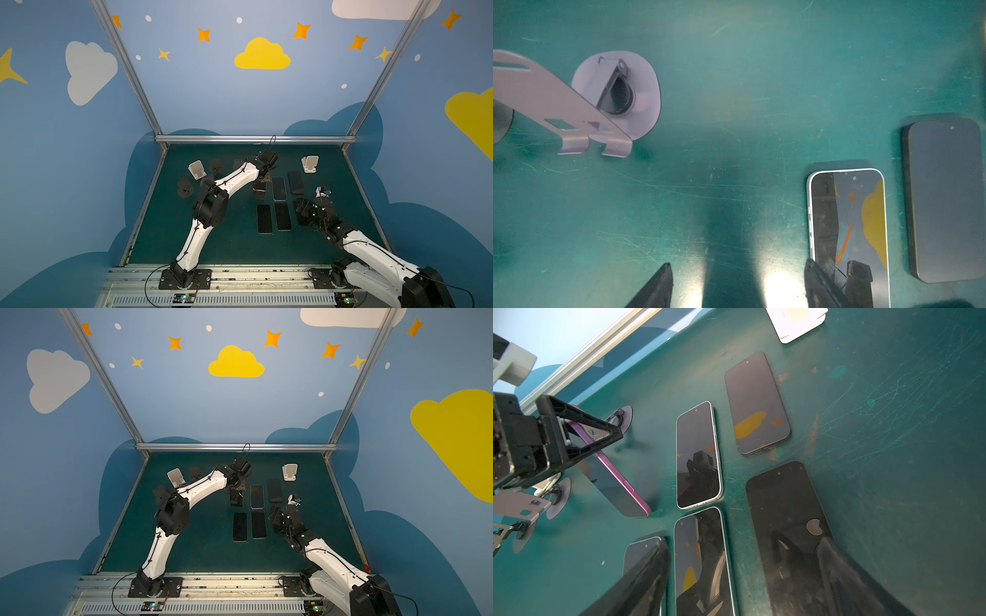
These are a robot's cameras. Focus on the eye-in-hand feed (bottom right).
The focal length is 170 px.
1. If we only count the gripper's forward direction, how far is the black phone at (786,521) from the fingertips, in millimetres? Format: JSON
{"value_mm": 59}
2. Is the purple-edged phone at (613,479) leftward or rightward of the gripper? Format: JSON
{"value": "left"}
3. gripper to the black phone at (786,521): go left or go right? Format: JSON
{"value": "right"}
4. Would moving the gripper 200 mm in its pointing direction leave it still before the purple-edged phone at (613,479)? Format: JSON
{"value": false}
